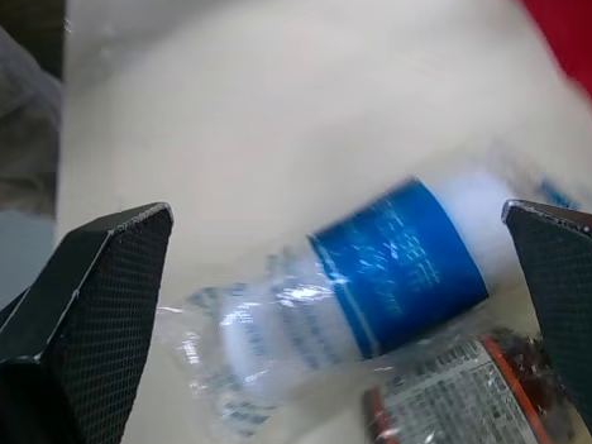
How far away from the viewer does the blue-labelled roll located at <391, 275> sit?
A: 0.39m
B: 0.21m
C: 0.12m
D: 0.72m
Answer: C
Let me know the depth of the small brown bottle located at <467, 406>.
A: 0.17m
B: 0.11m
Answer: B
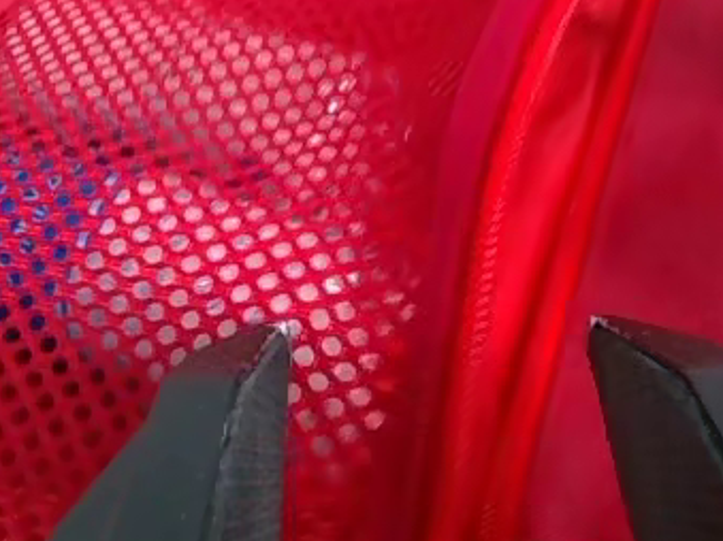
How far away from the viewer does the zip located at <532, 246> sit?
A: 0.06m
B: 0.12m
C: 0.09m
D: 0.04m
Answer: B
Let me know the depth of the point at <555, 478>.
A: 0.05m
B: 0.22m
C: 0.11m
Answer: C
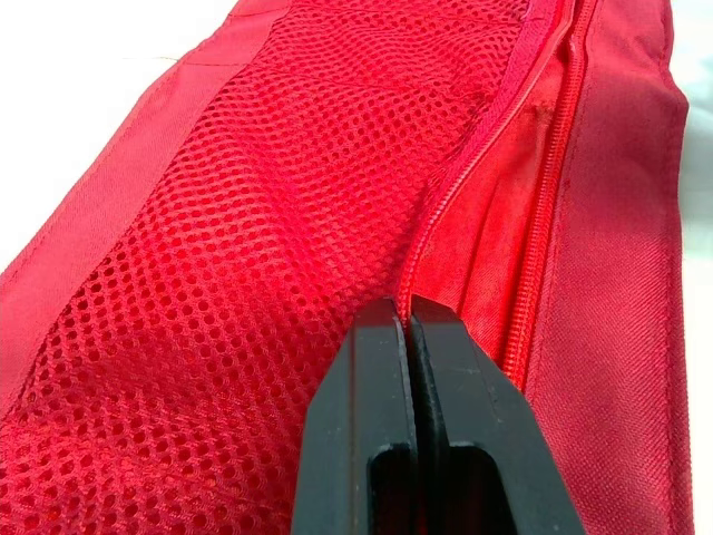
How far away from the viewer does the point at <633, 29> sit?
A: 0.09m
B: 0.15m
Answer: B
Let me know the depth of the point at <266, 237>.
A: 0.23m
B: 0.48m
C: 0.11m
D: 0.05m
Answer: C
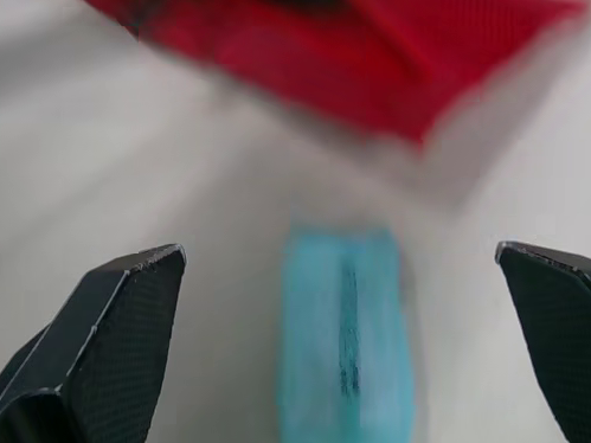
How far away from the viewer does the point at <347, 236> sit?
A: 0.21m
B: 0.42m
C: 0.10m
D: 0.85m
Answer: A
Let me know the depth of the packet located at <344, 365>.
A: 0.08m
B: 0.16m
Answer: B
